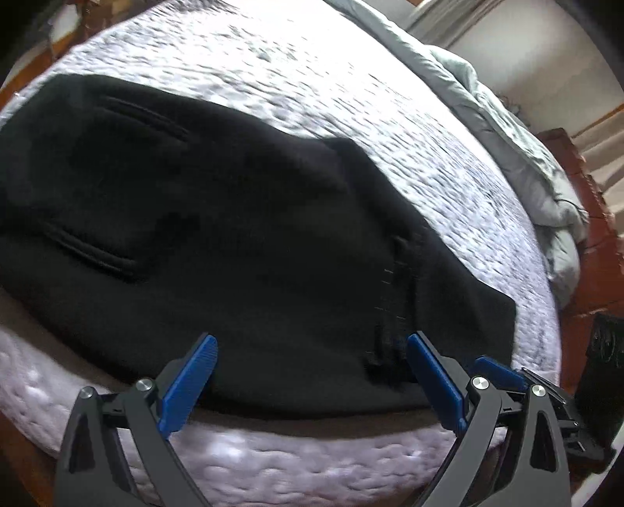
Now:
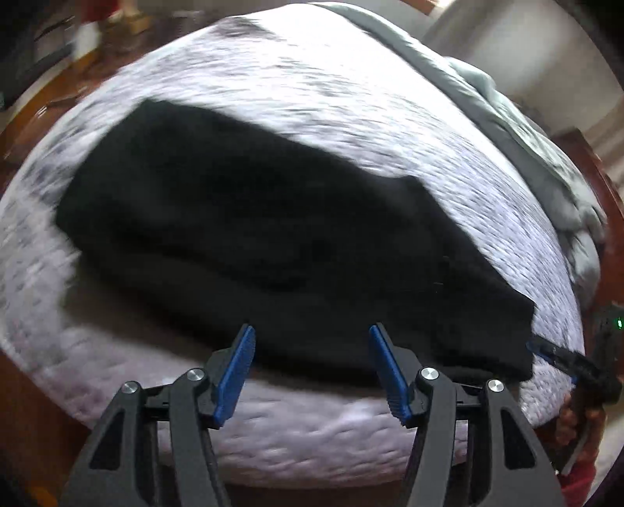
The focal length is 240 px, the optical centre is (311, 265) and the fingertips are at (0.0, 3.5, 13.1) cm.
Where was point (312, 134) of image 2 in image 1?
[227, 96]
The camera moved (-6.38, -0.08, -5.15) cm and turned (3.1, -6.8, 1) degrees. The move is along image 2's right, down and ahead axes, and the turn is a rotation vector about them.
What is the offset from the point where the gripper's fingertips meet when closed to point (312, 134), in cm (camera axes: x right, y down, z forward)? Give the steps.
In image 1: (227, 96)
Lens distortion: too large to triangulate
Estimated depth ≈ 24.1 cm
Right of the camera ≈ 0.2 cm
Down from the camera ≈ -14.7 cm
Offset = (right, down, depth) - fingertips = (0.2, -14.7, 24.1) - (0.0, 3.5, 13.1) = (0.2, -18.2, 11.0) cm
Would closing now pinch that exact spot? no
